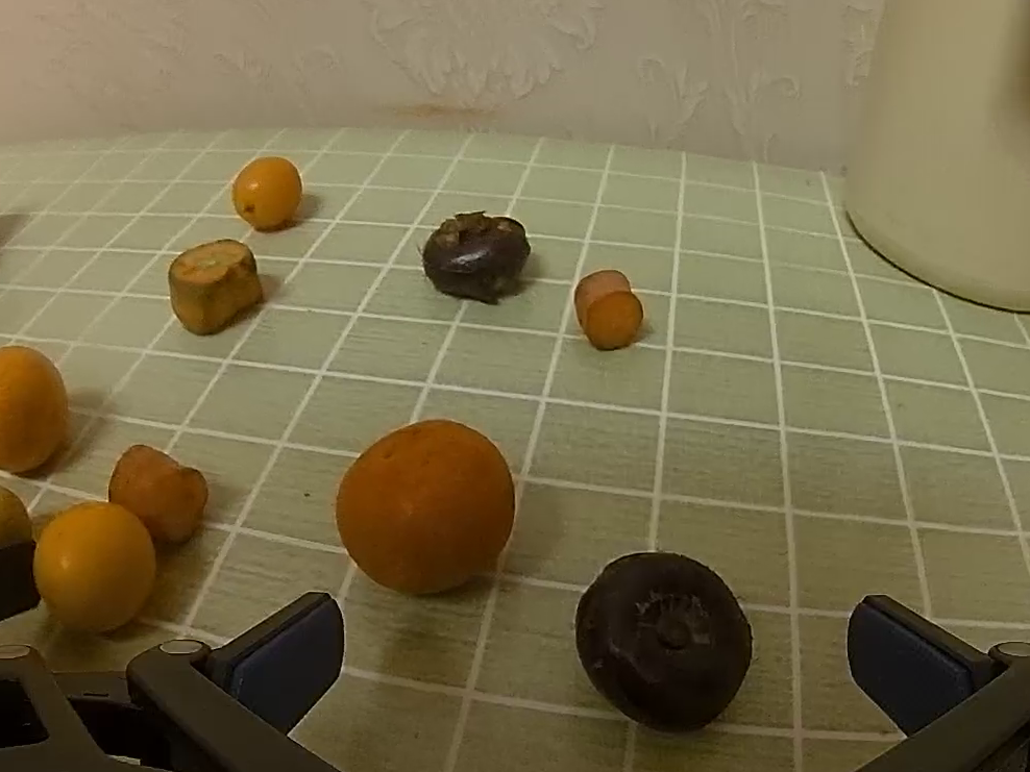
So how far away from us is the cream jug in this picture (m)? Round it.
about 0.23 m
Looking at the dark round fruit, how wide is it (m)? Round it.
about 0.04 m
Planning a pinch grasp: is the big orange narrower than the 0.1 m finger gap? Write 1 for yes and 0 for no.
1
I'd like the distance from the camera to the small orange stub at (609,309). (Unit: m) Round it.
about 0.26 m
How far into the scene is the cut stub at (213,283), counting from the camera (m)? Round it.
about 0.25 m
